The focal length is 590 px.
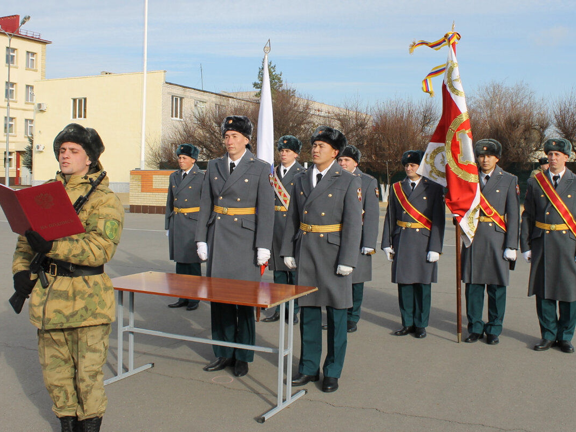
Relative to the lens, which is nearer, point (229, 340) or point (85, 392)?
point (85, 392)

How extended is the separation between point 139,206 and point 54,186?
22565mm

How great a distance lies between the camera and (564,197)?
5.92m

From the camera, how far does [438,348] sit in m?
5.93

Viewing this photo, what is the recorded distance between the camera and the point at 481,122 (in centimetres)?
3243

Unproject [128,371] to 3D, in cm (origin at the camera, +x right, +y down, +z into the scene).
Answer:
(-138, 134, 509)

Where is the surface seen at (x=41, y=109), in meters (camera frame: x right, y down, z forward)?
(-17.67, -7.60, 42.35)

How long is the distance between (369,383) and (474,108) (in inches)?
1298

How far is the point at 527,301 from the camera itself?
316 inches

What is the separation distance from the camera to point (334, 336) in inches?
189

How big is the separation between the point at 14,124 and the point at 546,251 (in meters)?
60.6

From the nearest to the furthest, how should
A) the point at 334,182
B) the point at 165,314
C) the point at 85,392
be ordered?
the point at 85,392
the point at 334,182
the point at 165,314

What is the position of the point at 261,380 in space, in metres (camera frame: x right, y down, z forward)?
(-0.22, 1.39, 4.97)

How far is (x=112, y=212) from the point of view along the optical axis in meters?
3.52

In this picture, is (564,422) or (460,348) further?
(460,348)

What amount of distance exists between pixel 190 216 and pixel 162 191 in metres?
17.3

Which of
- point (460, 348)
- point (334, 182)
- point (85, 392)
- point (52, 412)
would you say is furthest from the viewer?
point (460, 348)

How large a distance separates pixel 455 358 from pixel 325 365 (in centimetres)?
154

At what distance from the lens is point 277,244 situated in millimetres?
7484

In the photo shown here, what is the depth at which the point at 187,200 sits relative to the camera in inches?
319

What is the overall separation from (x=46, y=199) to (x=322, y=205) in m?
2.37

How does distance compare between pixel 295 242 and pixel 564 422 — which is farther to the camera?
pixel 295 242

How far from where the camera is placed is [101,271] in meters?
3.63
